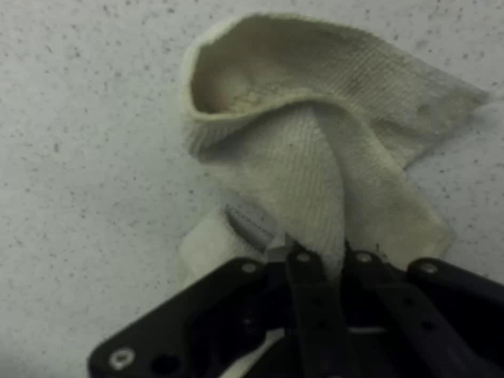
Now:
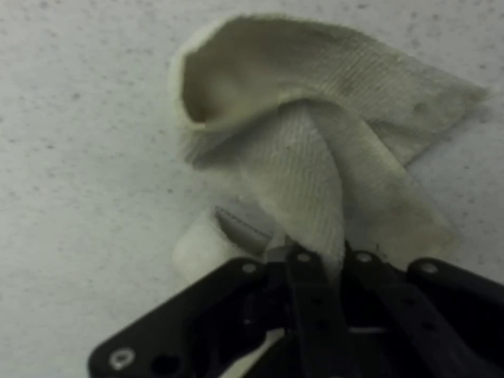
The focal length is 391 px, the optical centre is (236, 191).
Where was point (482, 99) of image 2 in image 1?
moved
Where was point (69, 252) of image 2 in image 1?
[174, 155]
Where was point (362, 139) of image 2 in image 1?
moved
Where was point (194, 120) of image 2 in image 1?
moved
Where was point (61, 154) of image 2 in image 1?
[187, 23]
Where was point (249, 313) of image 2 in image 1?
on the gripper
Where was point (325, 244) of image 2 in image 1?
on the gripper
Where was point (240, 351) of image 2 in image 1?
on the gripper
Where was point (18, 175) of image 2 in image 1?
[133, 51]
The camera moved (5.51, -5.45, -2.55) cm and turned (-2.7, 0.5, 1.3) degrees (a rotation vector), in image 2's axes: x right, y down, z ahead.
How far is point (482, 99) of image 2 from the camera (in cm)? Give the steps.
Same point in image 1: it moved, so can't triangulate
Depth by eye ≈ 14.9 cm
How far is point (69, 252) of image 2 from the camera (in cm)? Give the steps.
Same point in image 1: (174, 155)
Lens distortion: small
Without the rotation = (174, 155) rotated by (2.7, -0.5, -1.3) degrees = (169, 138)
Disparity in y = 138 - 252 = -114 px
Pixels from centre = 138 - 191 = -53 px
Depth = (focal length × move down - pixels from centre × move ahead) / disparity = (391 × (-5.45) - (-53) × (-2.55)) / (-114) = (-2130.95 - 135.15) / (-114) = -2266.1 / (-114) = 19.9 cm
